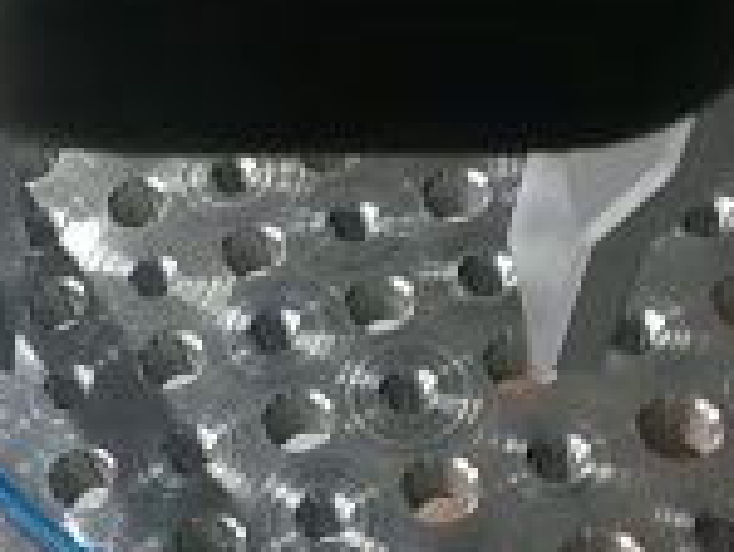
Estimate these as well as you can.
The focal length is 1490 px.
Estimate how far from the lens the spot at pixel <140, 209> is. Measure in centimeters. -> 21.4 cm or so.
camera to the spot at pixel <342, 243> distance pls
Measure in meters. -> 0.203 m.
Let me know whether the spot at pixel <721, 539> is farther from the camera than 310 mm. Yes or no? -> no
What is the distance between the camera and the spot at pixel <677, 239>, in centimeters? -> Approximately 19.7 cm.
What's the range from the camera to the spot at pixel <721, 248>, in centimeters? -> It's 19.6 cm away.
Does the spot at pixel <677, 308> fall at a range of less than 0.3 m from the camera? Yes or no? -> yes
